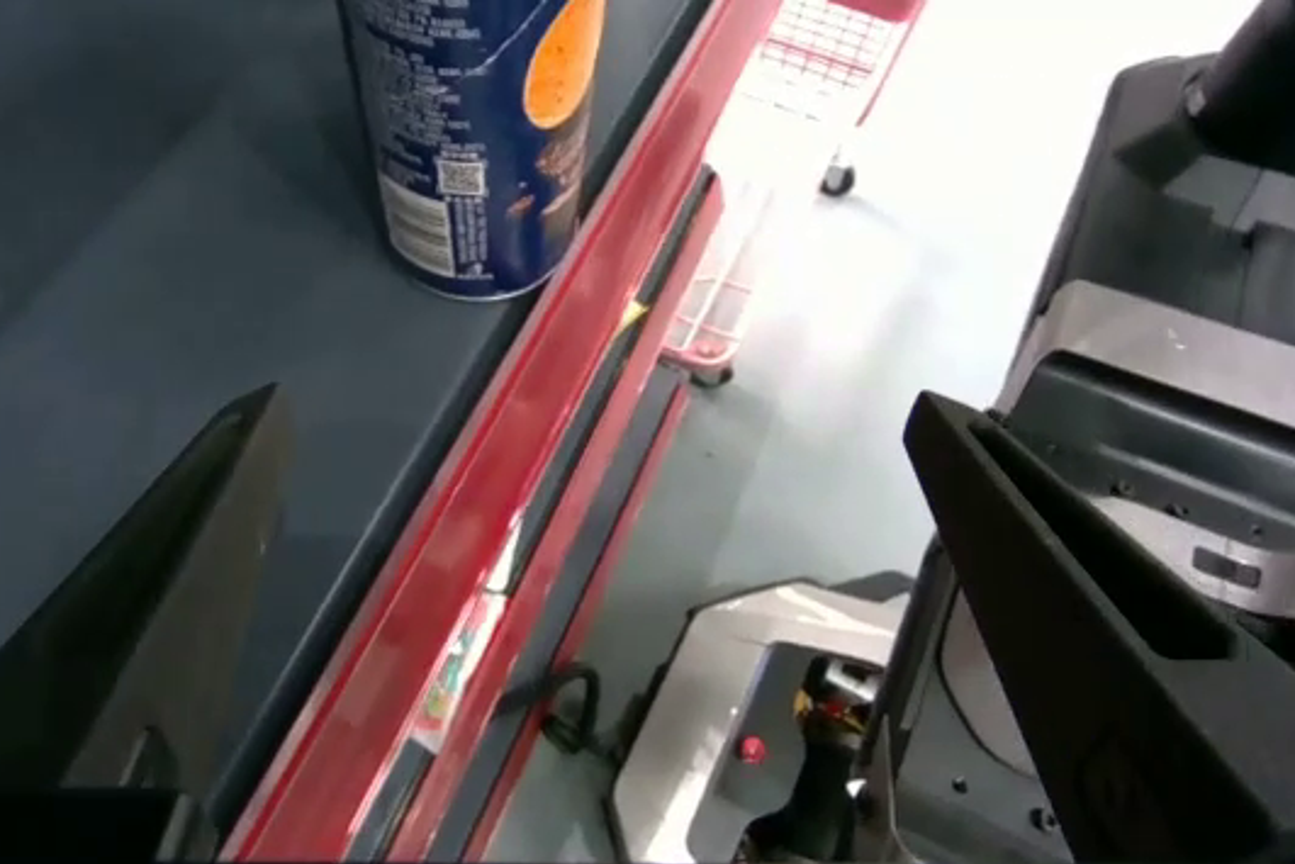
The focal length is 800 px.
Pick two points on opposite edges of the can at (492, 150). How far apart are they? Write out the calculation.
Actual span ≈ 6.0 cm
Edges: (373, 150), (585, 150)
Span in pixels = 585 − 373 = 212 px
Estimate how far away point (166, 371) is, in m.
0.248
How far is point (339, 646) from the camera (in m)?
0.211
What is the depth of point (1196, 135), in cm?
45.5
